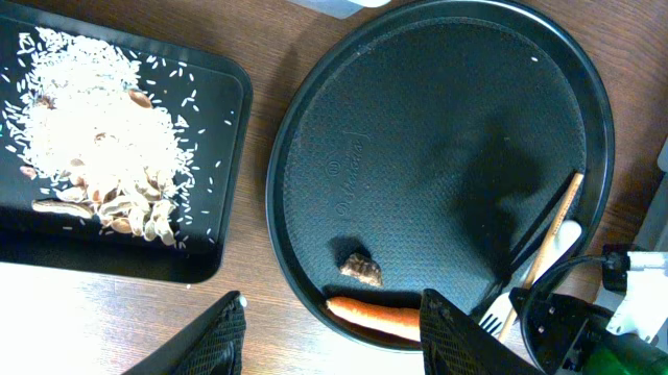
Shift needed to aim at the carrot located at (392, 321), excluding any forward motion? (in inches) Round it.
Right 2 inches, down 8 inches.
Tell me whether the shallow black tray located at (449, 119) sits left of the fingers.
No.
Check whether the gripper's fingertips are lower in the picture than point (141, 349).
No.
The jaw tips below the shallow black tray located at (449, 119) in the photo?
Yes.
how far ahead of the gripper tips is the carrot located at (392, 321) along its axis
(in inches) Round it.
7 inches.
